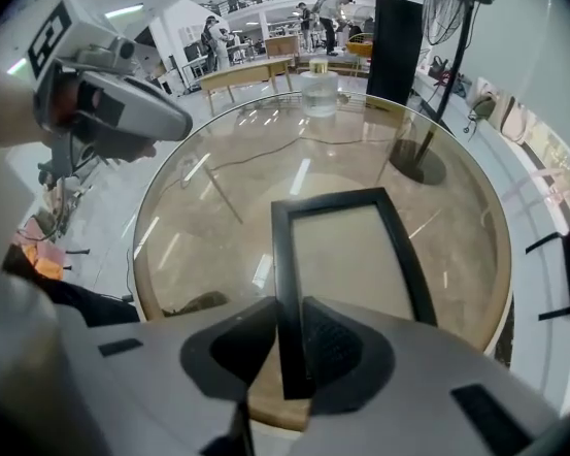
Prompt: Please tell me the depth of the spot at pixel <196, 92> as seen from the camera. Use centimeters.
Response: 260.9 centimeters.

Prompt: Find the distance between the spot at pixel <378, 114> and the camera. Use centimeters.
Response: 30.5 centimeters.

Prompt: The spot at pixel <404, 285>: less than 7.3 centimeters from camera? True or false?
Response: False.

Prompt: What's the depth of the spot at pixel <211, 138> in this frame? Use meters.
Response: 0.325 meters.

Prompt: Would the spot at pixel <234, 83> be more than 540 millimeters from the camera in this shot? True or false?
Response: True.

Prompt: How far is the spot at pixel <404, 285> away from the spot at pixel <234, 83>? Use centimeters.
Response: 173.6 centimeters.

